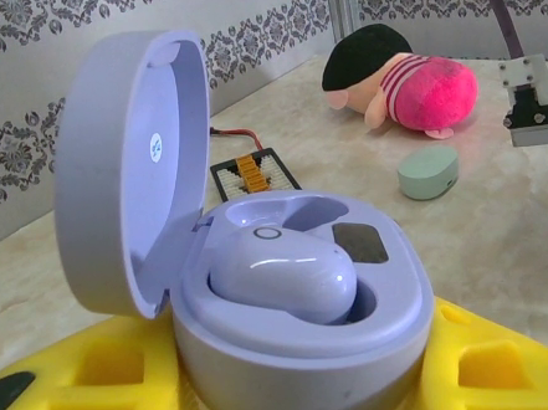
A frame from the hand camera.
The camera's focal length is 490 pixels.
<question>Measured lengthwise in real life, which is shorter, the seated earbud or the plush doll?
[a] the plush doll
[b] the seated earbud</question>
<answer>b</answer>
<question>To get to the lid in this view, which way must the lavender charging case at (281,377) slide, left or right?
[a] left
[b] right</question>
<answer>a</answer>
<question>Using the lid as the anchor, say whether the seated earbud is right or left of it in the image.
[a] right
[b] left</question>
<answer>a</answer>
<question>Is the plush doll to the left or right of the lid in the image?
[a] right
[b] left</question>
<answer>a</answer>
